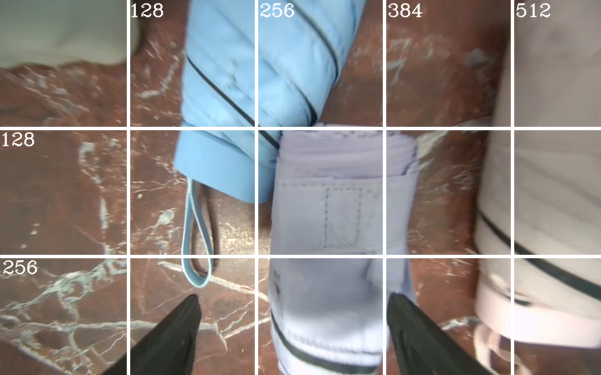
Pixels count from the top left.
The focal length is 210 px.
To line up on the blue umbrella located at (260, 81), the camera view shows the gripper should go up.
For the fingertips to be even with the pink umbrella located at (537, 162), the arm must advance 2.1 cm.
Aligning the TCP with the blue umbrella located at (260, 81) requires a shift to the left.
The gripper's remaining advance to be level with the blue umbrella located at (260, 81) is 3.2 cm.
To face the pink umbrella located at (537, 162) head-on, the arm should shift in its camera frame up.
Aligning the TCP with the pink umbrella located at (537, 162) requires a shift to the right.
